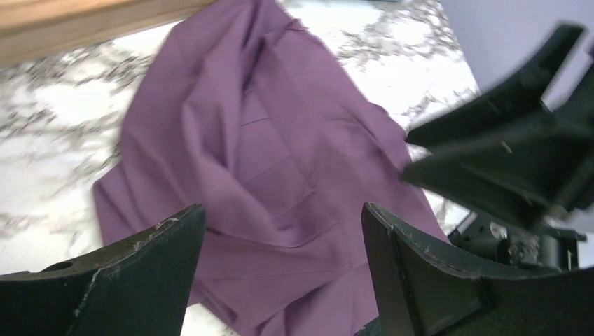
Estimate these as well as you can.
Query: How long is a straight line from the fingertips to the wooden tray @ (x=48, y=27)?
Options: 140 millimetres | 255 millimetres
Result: 255 millimetres
